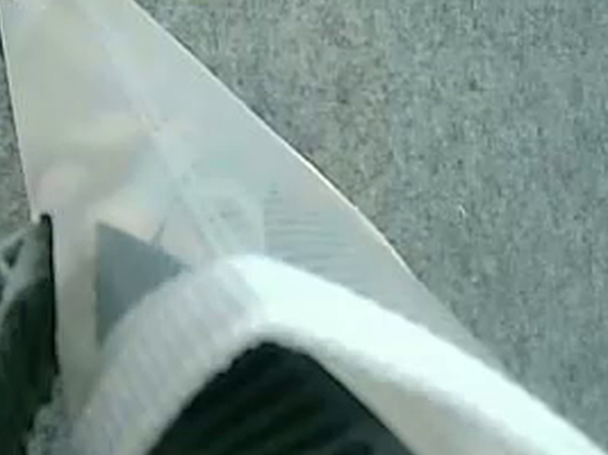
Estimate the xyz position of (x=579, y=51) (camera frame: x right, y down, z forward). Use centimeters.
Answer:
(10.4, -6.8, 40.4)

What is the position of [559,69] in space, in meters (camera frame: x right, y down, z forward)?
(0.095, -0.060, 0.397)

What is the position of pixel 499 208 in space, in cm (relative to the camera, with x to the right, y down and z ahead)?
(6.8, -0.7, 37.4)

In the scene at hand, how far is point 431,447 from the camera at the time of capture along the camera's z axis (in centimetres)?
10.3

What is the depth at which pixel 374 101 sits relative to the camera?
0.338 meters

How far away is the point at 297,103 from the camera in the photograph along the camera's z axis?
12.55 inches

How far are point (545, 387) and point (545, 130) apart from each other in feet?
0.304

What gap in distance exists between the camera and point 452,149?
1.181ft

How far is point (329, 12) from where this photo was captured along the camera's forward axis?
0.326m

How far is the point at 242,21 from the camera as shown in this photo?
0.304m

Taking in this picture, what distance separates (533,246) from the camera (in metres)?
0.385

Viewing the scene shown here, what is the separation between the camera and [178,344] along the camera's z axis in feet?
0.338

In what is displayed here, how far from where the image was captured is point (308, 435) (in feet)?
0.315
